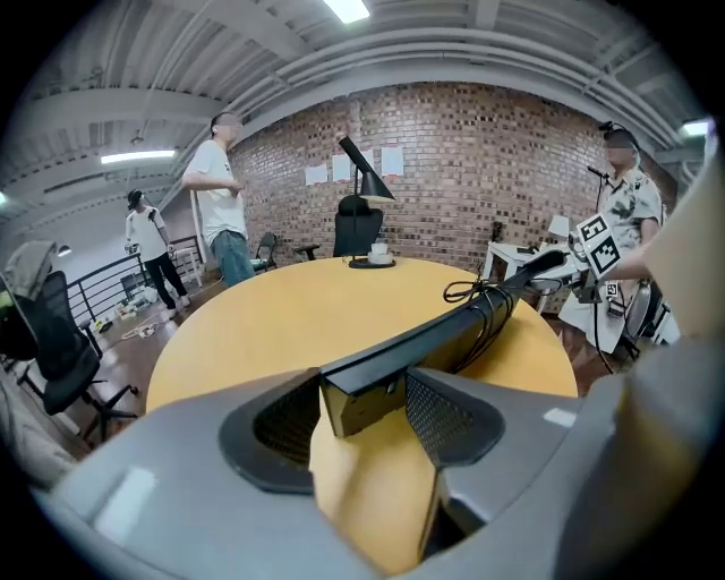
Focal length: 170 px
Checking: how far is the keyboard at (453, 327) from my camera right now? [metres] 0.15
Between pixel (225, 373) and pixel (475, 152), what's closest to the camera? pixel (225, 373)
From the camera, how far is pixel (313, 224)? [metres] 2.04
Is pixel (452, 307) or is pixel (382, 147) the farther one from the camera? pixel (382, 147)
